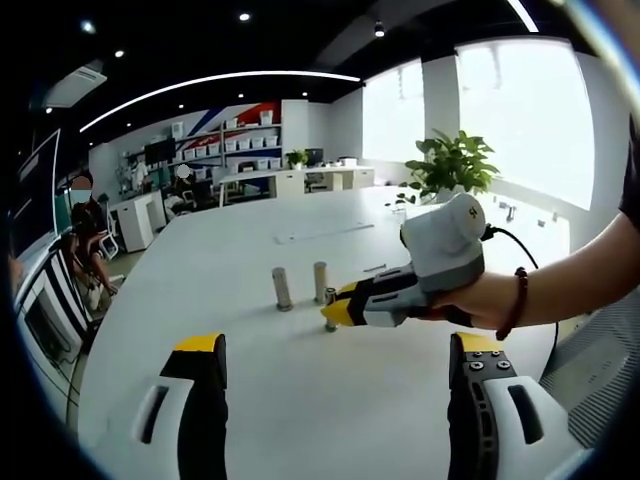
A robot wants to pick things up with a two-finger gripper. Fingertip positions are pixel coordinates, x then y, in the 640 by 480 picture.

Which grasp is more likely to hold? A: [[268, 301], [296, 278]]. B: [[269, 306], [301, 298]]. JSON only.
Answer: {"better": "A", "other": "misses"}

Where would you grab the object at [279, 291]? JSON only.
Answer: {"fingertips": [[268, 291], [295, 287]]}

